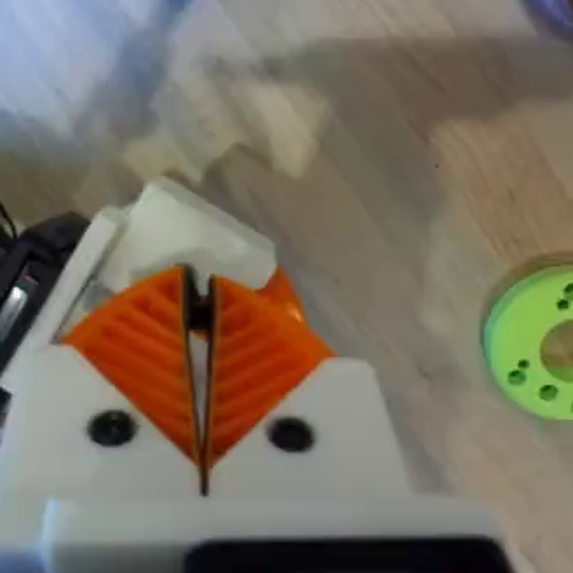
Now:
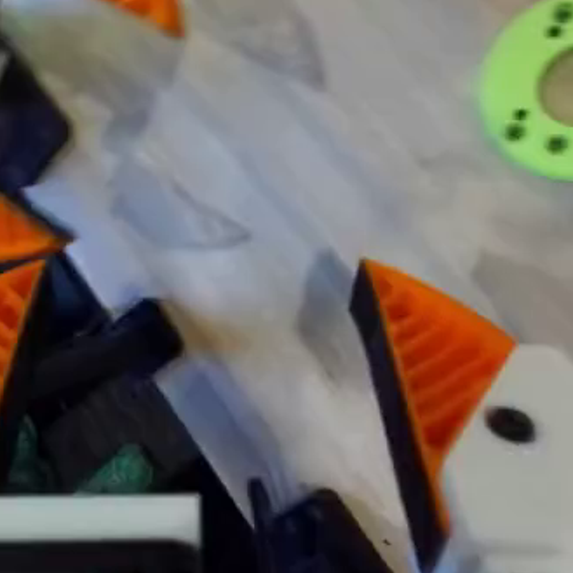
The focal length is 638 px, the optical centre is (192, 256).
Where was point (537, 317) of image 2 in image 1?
[500, 501]
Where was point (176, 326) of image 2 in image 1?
hidden
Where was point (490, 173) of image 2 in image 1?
[479, 388]
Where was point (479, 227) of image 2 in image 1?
[463, 429]
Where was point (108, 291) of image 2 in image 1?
hidden
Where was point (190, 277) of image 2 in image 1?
hidden
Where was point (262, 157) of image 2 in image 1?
hidden
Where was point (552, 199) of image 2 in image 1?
[527, 415]
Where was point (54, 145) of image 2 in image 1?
hidden
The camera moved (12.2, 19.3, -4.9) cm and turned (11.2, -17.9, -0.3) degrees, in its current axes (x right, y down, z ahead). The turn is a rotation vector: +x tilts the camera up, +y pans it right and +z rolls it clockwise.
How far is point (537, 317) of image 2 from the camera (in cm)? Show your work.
Same point in image 1: (500, 501)
Lens distortion: small
With the camera's turn undone = (500, 501) rotated by (-11.2, 17.9, 0.3) degrees = (865, 755)
Disparity in y = 755 − 317 = 438 px
Pixels from centre = 755 − 256 = 499 px
Depth = (focal length × move down − pixels from centre × move ahead) ÷ disparity = (638 × 19.3 − 499 × (-4.9)) ÷ 438 = (12313.4 − (-2445.1)) ÷ 438 = 14758.5 ÷ 438 = 33.7 cm
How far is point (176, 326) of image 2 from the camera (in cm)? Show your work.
Same point in image 1: hidden, so can't triangulate
Depth by eye ≈ 44.6 cm
